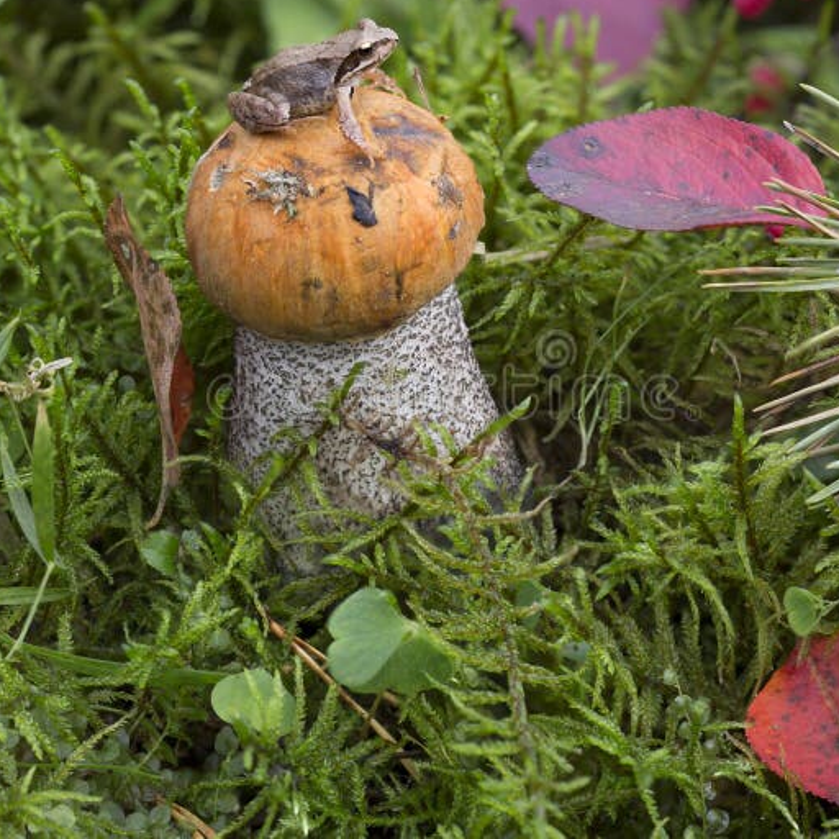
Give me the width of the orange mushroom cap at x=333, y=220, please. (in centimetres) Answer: 4.8 cm.
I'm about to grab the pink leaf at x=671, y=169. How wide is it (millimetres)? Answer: 22 mm.
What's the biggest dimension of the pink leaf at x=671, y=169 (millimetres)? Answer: 53 mm.
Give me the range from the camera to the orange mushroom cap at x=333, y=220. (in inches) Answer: 11.3 in.
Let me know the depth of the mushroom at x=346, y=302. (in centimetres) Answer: 29.2 cm.
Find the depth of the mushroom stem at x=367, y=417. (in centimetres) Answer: 31.7 cm.
